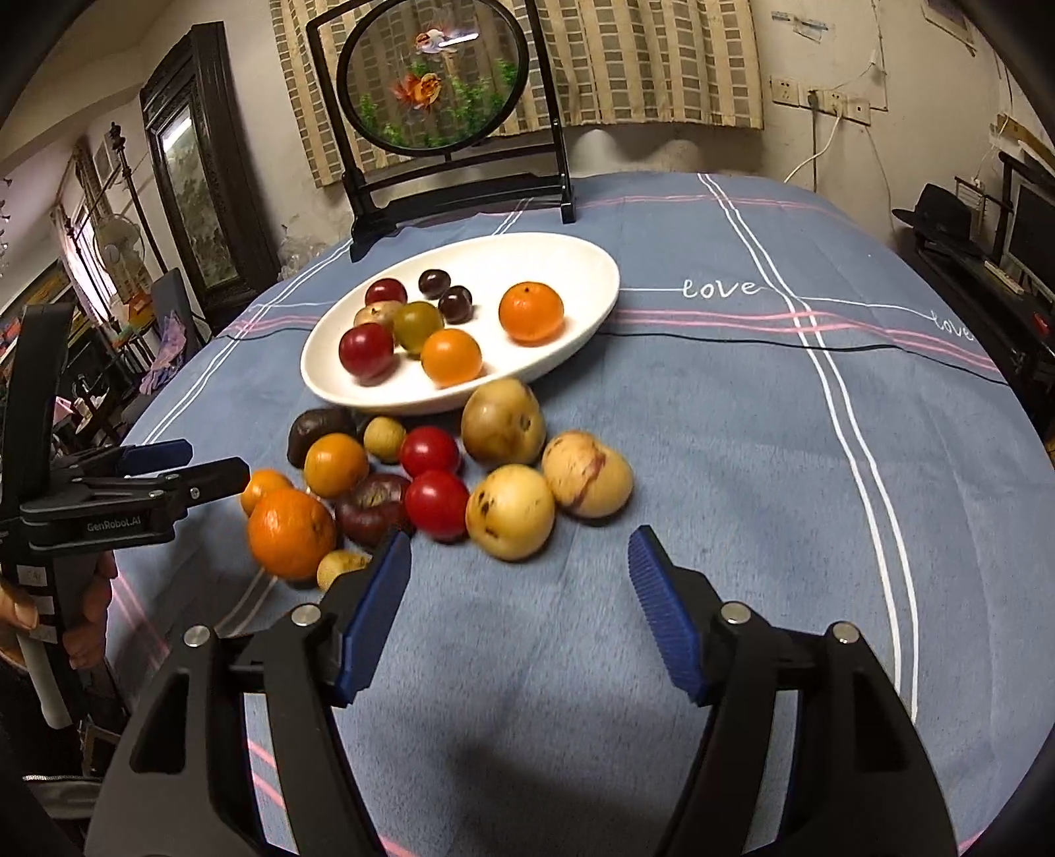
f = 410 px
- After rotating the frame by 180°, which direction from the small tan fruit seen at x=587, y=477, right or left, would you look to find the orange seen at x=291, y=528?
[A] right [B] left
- [A] right
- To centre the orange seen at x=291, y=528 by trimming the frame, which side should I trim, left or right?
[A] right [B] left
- [A] right
